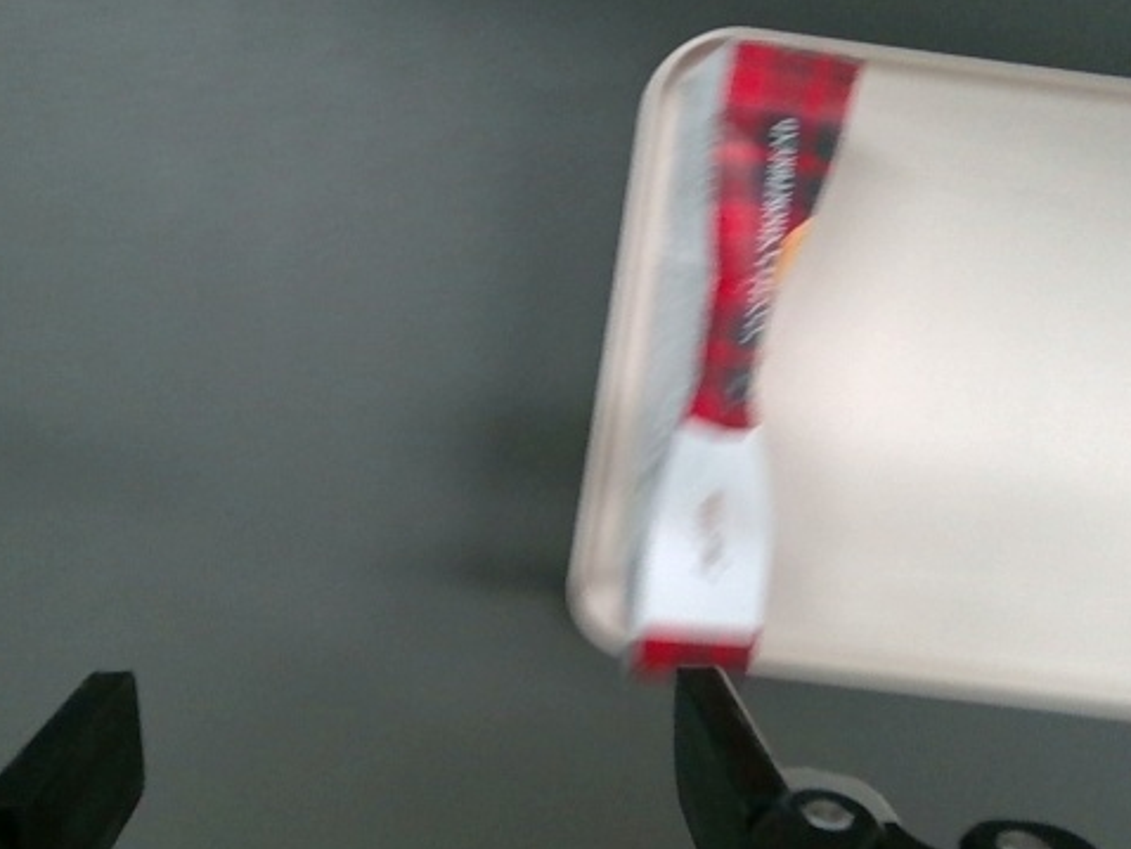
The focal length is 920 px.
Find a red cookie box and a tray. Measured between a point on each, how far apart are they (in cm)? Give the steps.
Red cookie box: pixel (734, 372), depth ≈ 29.1 cm
Tray: pixel (1032, 396), depth ≈ 39.0 cm
Difference across the image ≈ 15.7 cm
Depth difference = 39.0 − 29.1 = 9.9 cm
Total distance = √(difference across the image² + depth difference²) = √(15.7² + 9.9²) = 18.6 cm
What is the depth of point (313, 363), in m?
0.40
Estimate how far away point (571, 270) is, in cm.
38.8
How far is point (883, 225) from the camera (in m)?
0.38
